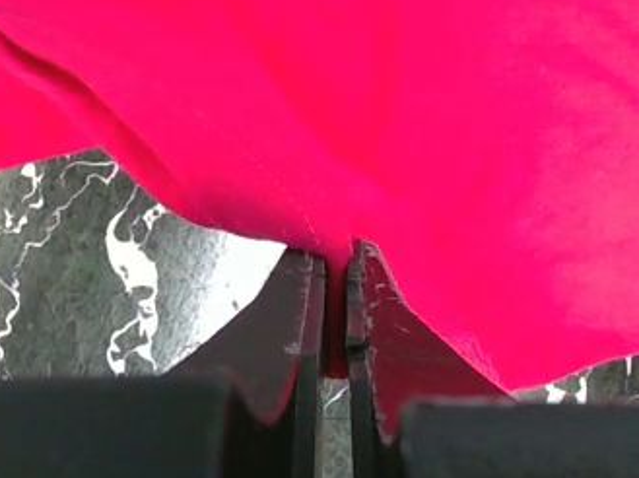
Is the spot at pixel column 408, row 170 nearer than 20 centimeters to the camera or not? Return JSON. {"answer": false}
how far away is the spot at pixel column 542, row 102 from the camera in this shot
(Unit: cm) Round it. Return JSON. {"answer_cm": 33}
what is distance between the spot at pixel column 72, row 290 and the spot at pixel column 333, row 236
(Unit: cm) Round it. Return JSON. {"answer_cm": 20}
